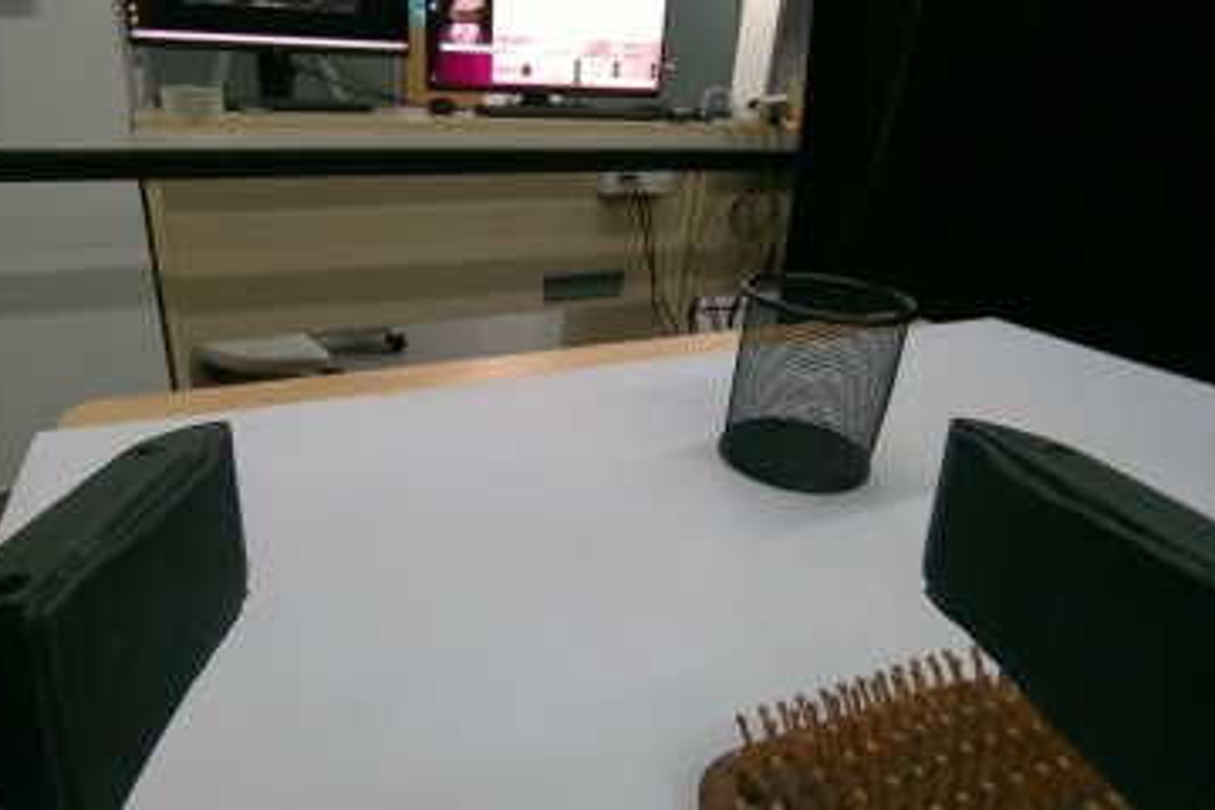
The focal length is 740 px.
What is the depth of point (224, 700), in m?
0.245
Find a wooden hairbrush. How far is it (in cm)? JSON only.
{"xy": [821, 761], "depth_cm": 21.0}
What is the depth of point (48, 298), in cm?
128.4
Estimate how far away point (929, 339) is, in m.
0.637
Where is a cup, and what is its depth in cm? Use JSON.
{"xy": [821, 322], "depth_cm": 35.0}
